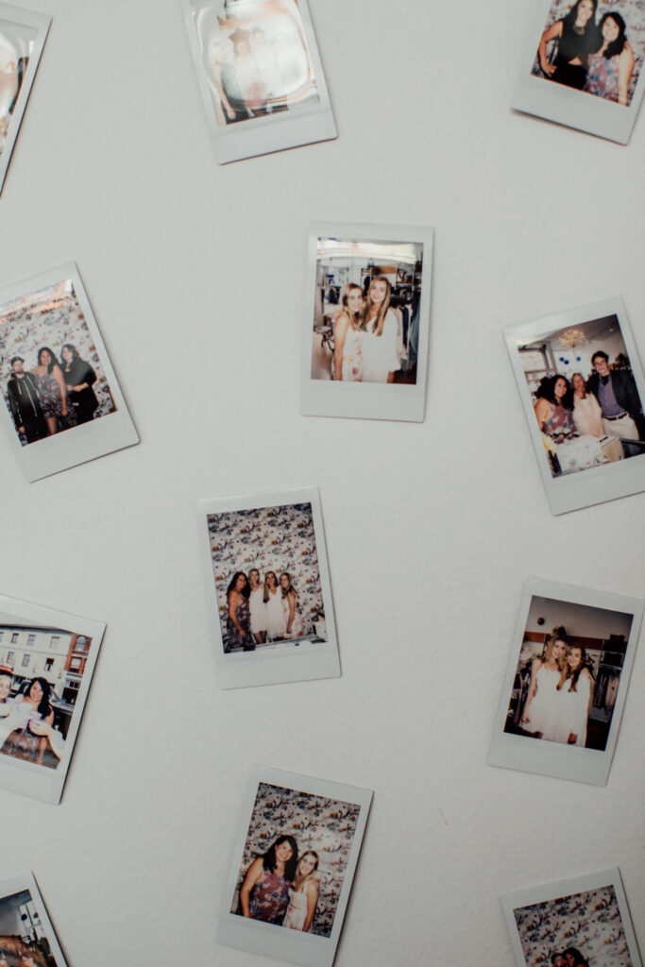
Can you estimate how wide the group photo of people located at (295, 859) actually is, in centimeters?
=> 4.6 centimeters
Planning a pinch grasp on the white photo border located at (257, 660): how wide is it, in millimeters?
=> 55 millimeters
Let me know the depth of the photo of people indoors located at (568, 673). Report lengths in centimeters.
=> 40.7 centimeters
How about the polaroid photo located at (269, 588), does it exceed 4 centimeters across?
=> yes
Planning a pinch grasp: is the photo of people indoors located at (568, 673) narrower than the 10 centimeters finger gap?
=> yes
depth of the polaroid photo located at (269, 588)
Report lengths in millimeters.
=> 408 millimeters
